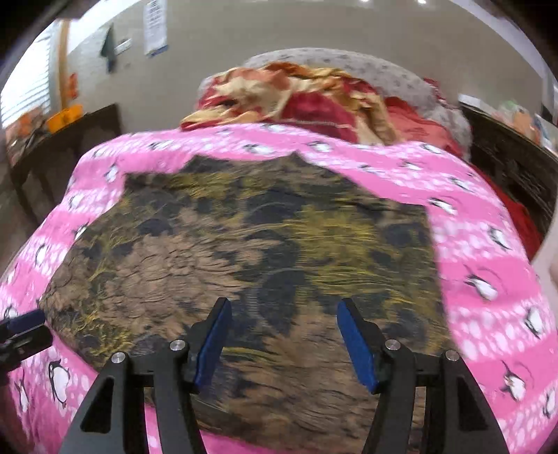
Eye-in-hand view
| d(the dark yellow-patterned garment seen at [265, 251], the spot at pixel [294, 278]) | 4 cm |
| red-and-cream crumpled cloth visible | Yes |
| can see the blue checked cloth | No |
